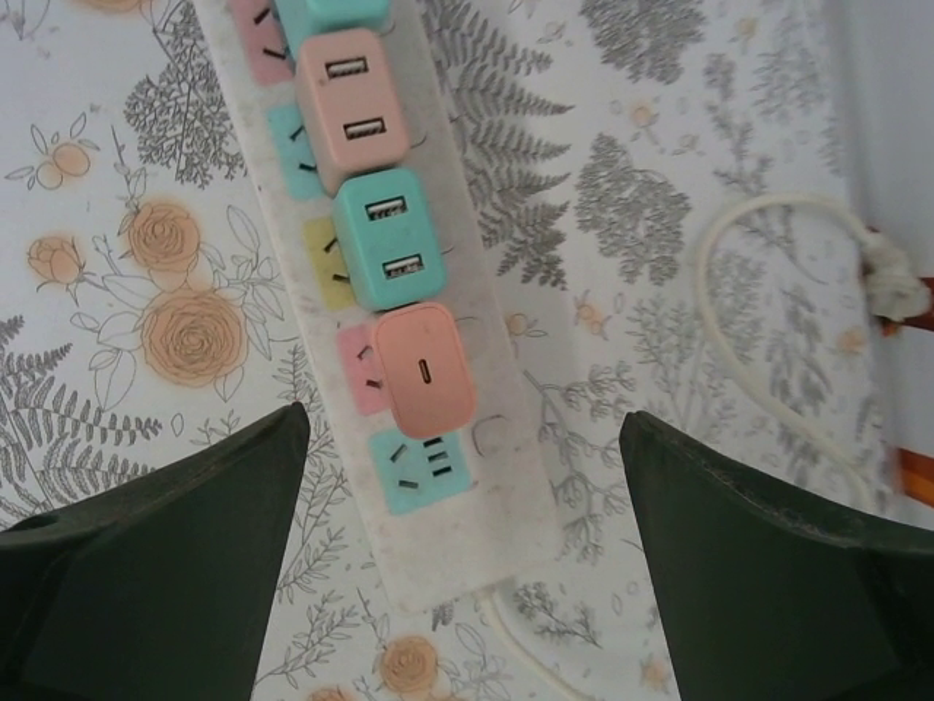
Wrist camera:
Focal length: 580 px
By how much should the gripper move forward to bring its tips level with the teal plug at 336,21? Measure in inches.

about 3.9 in

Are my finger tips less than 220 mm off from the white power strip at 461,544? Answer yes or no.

yes

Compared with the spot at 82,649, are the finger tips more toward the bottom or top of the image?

top

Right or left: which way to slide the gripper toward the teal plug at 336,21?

left

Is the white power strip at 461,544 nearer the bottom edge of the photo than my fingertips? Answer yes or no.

yes

